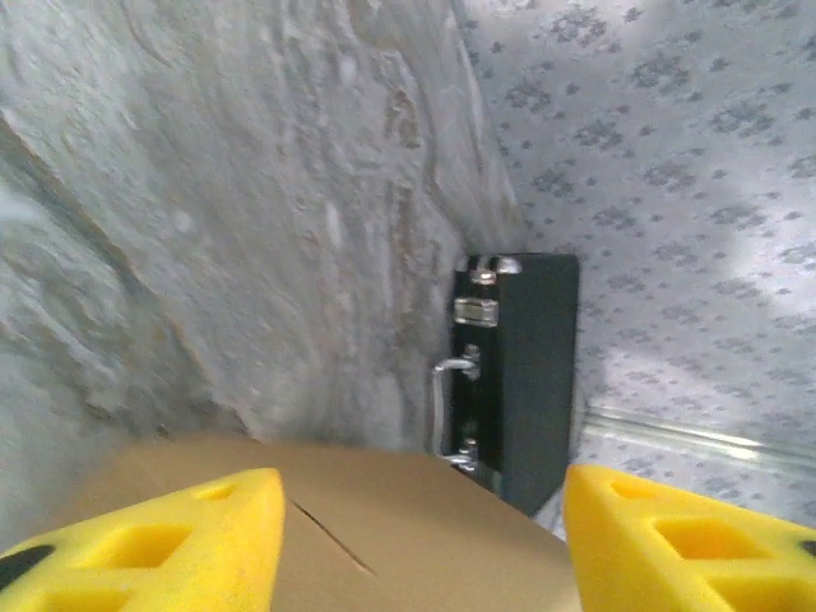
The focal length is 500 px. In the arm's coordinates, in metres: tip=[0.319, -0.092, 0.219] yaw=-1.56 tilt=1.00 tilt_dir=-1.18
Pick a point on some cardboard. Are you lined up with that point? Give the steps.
Cardboard: pixel (349, 536)
Spot straight below the gripper: (17, 353)
Gap right in the picture ≈ 0.072 m
Gap up in the picture ≈ -0.076 m
Picture right, in the arm's axes = (cos(yaw), sin(yaw)) = (cos(-1.56), sin(-1.56)) = (0.011, -1.000)
Picture up, in the arm's axes = (-sin(yaw), cos(yaw)) = (1.000, 0.011)
Move = gap right * picture right + gap up * picture up = 0.072 * (0.011, -1.000) + (-0.076) * (1.000, 0.011) = (-0.075, -0.073) m
Goal = tip + move = (0.319, -0.092) + (-0.075, -0.073) = (0.244, -0.165) m
Distance to move = sqrt((-0.075)^2 + (-0.073)^2) = 0.105 m
Lined up (within 0.02 m)? 0.105 >= 0.02, so no
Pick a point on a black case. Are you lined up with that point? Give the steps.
Black case: pixel (514, 300)
Spot straight below the gripper: (17, 353)
Gap right in the picture ≈ 0.360 m
Gap up in the picture ≈ -0.008 m (measured in the arm's xy plane; from this camera angle, the point appears above the landing spot)
Picture right, in the arm's axes = (cos(yaw), sin(yaw)) = (cos(-1.56), sin(-1.56)) = (0.011, -1.000)
Picture up, in the arm's axes = (-sin(yaw), cos(yaw)) = (1.000, 0.011)
Move = gap right * picture right + gap up * picture up = 0.360 * (0.011, -1.000) + (-0.008) * (1.000, 0.011) = (-0.004, -0.360) m
Goal = tip + move = (0.319, -0.092) + (-0.004, -0.360) = (0.315, -0.452) m
Distance to move = sqrt((-0.004)^2 + (-0.360)^2) = 0.360 m
Lined up (within 0.02 m)? 0.360 >= 0.02, so no
